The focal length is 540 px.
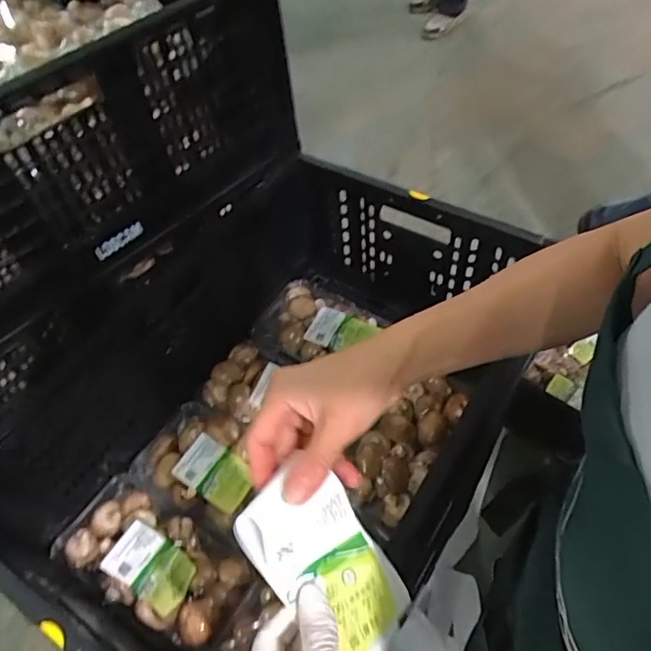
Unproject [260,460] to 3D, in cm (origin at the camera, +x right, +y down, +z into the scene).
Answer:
(-4.0, 8.4, 33.2)

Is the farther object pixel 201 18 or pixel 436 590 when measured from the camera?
pixel 436 590

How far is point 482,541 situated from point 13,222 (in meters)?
1.091

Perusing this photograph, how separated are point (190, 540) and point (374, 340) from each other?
1.262 ft

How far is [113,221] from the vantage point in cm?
66.7

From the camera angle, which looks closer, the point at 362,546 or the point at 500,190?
the point at 362,546

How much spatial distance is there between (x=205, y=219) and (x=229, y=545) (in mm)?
408

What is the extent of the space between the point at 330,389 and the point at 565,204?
5.974 feet

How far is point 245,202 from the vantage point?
27.90 inches

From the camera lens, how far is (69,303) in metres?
0.611

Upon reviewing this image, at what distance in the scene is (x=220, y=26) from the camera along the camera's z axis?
59.5 cm

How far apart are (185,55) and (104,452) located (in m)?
0.458

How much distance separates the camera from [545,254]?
15.66 inches

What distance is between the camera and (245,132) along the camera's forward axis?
2.341 ft

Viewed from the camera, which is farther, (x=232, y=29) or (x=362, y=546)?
(x=232, y=29)

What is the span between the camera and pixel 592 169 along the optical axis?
1920 millimetres

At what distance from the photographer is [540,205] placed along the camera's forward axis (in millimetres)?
1866

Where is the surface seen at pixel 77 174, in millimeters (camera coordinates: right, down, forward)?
(-263, -160, 580)

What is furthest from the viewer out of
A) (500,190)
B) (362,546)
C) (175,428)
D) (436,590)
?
(500,190)

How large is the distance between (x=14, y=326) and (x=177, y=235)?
22.3 cm

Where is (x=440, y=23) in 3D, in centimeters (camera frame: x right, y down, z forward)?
(50.0, -130.3, 234.7)

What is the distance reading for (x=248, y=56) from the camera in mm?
643

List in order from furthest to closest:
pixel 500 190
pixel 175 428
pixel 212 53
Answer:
pixel 500 190 > pixel 175 428 > pixel 212 53
